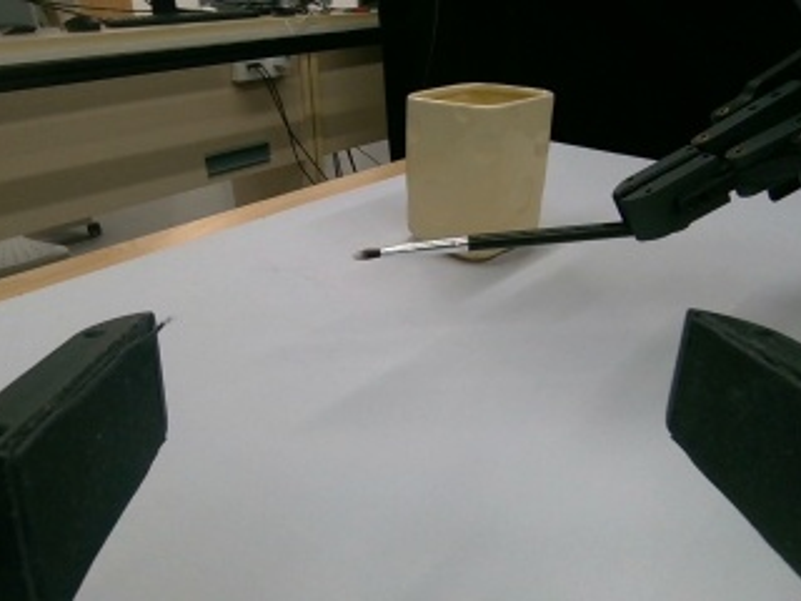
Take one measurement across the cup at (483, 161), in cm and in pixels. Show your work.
Real span: about 9.8 cm
Edges: (406, 161), (546, 161)
Span in the image = 546 - 406 = 140 px
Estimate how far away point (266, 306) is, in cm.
35.4
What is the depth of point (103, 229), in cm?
218.9
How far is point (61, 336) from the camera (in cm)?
33.5
